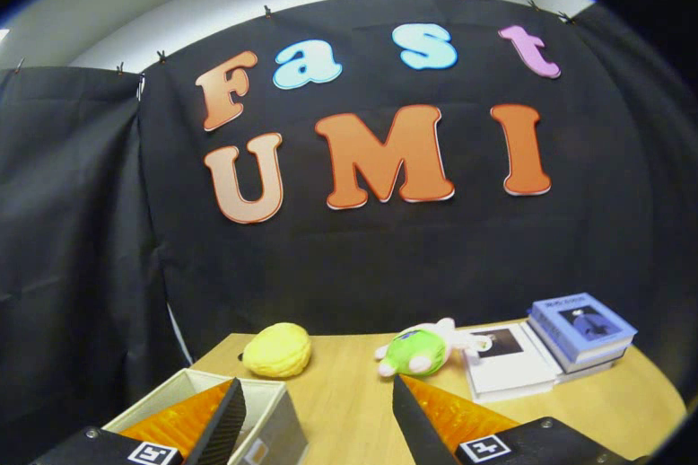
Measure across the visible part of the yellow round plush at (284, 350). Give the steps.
Real size: about 14.1 cm
Edges: (247, 345), (310, 354)
Apparent size = sqrt((310 - 247)^2 + (354 - 345)^2) = 64 px
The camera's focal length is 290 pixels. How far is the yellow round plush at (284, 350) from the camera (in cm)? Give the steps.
Distance from the camera = focal length * real size / apparent size = 290 * 14.1 / 64 = 63.9 cm
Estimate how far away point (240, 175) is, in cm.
92.4
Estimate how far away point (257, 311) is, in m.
1.003
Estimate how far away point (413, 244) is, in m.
0.790
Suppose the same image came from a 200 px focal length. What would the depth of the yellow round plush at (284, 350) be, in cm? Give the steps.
Distance from the camera = focal length * real size / apparent size = 200 * 14.1 / 64 = 44.1 cm
